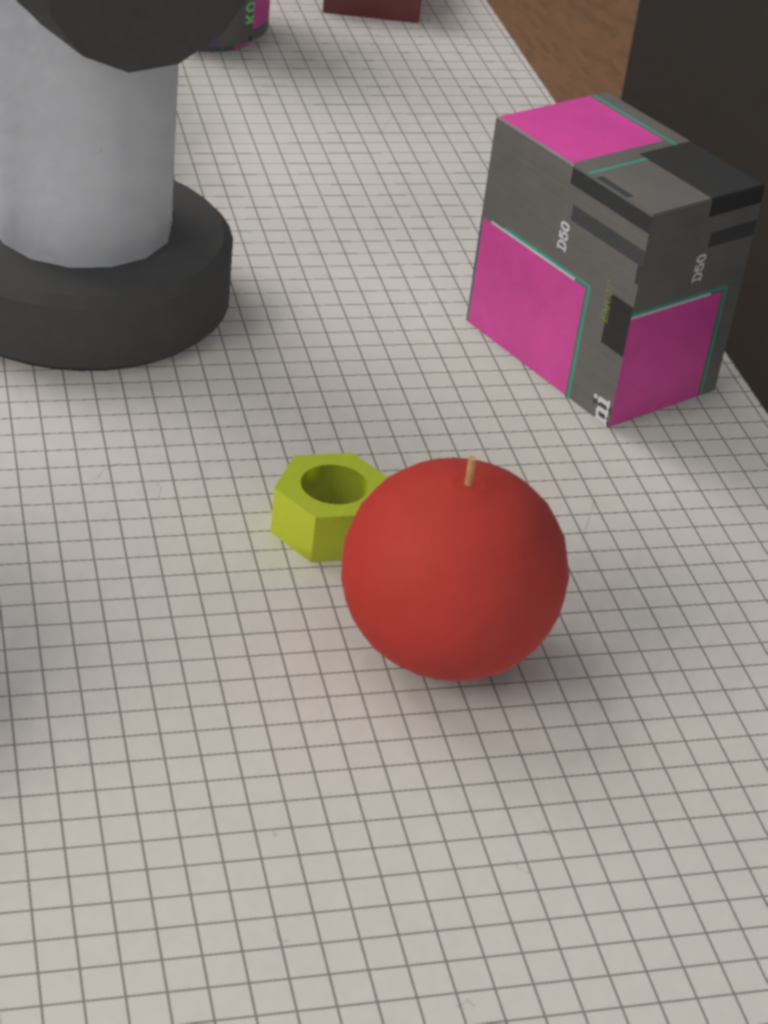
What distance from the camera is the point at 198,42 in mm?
715

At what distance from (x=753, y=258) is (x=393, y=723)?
76.0 centimetres

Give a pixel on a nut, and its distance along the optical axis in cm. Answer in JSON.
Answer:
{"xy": [321, 502], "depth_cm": 67.8}

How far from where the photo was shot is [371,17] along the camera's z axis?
110.0 centimetres

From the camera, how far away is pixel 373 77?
1034 mm

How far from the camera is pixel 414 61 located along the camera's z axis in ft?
3.47

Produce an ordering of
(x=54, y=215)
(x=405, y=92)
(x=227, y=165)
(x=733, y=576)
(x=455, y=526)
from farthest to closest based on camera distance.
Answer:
(x=405, y=92) > (x=227, y=165) > (x=54, y=215) > (x=733, y=576) > (x=455, y=526)

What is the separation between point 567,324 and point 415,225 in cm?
15.0

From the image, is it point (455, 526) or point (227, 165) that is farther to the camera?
point (227, 165)

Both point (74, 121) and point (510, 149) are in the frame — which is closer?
point (74, 121)

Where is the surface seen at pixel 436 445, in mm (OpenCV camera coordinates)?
(21, -26, 752)

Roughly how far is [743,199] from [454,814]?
293 millimetres

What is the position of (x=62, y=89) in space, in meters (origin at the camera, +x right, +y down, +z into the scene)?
(-0.122, -0.160, 0.720)

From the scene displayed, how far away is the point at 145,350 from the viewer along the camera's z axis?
0.77 m

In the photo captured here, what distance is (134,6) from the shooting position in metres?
0.69

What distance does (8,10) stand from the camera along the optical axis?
2.339ft

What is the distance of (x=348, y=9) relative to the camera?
1098 millimetres

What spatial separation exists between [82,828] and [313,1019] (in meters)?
0.10
